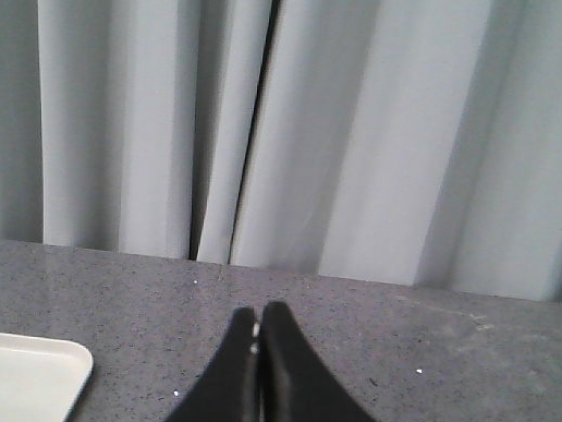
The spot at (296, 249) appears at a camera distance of 28 inches.
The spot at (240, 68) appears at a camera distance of 23 inches.
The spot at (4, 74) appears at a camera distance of 25 inches.
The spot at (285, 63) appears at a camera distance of 23 inches.
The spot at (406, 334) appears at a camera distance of 23 inches.
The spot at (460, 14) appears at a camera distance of 23 inches.
